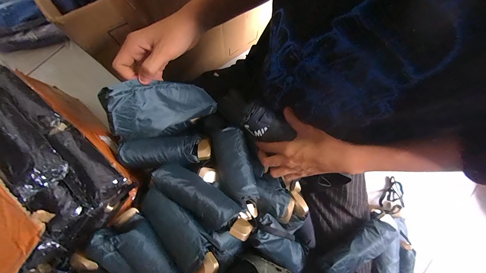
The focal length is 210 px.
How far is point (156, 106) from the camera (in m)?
0.304
